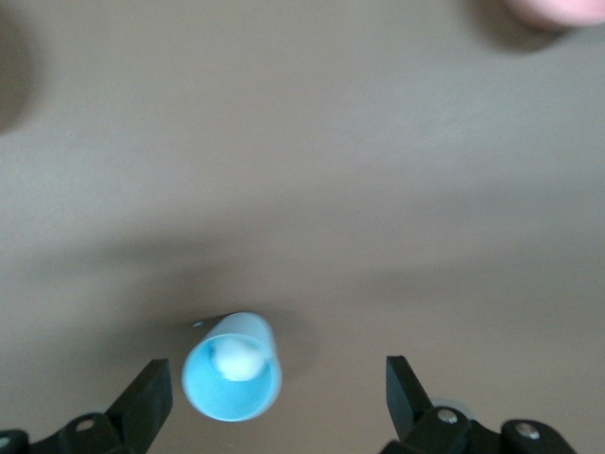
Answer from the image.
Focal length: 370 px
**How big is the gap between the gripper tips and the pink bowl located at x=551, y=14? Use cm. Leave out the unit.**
35

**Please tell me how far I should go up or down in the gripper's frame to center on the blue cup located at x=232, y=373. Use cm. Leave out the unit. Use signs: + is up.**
-10

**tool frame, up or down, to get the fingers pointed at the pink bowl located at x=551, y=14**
up

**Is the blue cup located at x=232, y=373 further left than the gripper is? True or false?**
True.

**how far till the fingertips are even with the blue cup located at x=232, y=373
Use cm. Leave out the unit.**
17

